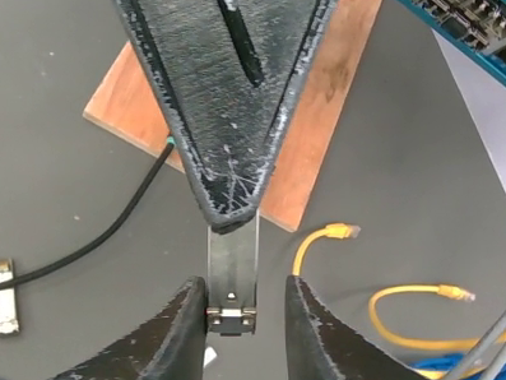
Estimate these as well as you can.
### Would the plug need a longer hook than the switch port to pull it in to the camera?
no

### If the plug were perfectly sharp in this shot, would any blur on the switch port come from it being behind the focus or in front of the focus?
behind the focus

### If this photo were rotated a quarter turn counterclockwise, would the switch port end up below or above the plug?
above

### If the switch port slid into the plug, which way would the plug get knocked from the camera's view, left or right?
left

